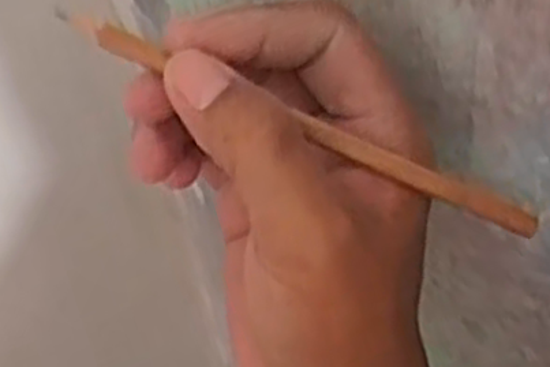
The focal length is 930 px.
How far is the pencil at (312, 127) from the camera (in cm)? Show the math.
Edges: (55, 15), (539, 227)
True span parallel to the image plane ~ 15.3 cm
Span in the image = sqrt((539 - 55)**2 + (227 - 15)**2) = 528 px
Distance from the camera = focal length * true span / span in the image = 930 * 15.3 / 528 = 26.9 cm
